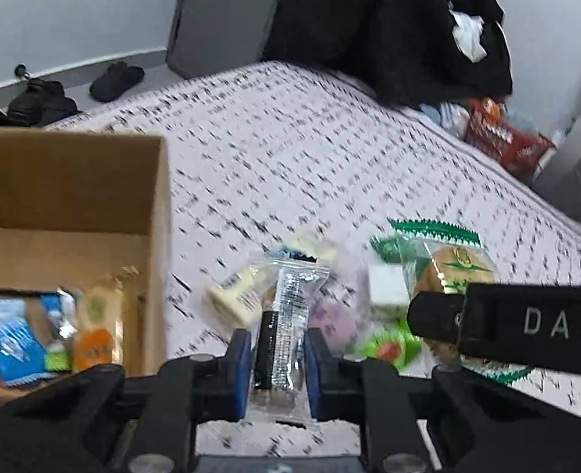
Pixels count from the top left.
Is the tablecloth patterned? Yes, it is.
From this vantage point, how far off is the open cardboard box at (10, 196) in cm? 28.4
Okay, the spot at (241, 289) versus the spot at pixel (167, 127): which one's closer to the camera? spot at (241, 289)
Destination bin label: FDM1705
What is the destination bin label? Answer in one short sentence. The destination bin label is FDM1705.
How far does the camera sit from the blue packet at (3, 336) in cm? 20.8
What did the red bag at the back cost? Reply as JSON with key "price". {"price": "can't tell from the photo"}
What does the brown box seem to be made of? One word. Cardboard
